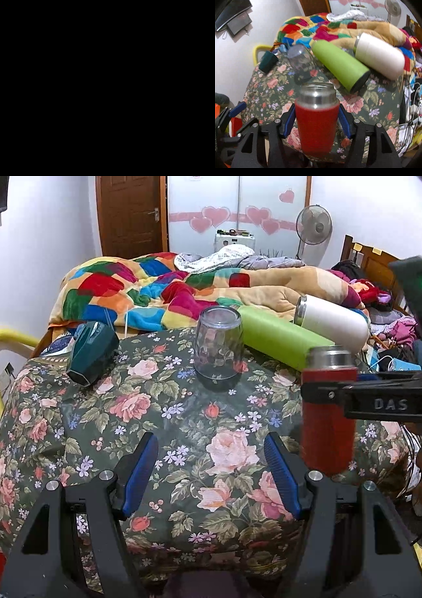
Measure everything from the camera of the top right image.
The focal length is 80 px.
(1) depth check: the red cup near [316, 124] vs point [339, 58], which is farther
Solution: point [339, 58]
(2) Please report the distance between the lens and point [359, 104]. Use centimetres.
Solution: approximately 16.2 centimetres
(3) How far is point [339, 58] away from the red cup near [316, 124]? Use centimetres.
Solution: approximately 13.9 centimetres
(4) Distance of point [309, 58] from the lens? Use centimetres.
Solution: approximately 19.9 centimetres
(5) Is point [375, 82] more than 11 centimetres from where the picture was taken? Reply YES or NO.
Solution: YES
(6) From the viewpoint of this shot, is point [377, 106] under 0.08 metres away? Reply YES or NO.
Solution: NO
